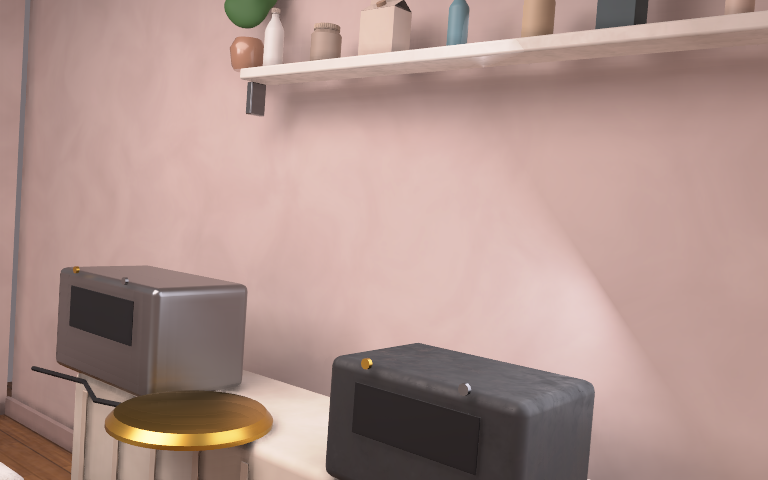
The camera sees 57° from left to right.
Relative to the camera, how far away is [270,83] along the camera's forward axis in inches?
104.23

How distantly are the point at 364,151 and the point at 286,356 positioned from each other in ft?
2.818

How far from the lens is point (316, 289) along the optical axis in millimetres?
2642

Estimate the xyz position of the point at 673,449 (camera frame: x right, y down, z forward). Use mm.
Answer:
(738, 534, 1808)

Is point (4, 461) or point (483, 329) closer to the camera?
point (483, 329)

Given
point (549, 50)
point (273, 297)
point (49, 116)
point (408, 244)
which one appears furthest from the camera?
point (49, 116)

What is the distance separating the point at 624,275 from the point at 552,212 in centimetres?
27.3

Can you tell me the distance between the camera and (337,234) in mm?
2575

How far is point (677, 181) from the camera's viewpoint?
5.933 feet

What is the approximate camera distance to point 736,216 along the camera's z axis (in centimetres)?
171.9

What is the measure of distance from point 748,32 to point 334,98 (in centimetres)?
144.2

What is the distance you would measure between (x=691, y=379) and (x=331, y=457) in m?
0.921

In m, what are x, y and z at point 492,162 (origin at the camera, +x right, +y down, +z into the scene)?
(0.330, -0.236, 2.160)

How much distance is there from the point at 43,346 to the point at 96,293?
2139mm

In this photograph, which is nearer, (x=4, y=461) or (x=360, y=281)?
(x=360, y=281)

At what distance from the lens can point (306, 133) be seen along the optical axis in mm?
2685

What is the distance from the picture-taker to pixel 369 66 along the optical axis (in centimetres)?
219.6

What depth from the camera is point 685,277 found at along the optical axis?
5.884ft

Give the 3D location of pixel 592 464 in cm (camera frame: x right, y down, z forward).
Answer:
(57.2, 61.6, 194.6)

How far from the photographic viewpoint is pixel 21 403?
416.0cm

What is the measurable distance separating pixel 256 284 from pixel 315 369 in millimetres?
456

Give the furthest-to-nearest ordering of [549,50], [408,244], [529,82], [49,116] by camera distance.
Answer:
[49,116]
[408,244]
[529,82]
[549,50]

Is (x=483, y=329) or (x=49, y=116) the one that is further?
(x=49, y=116)
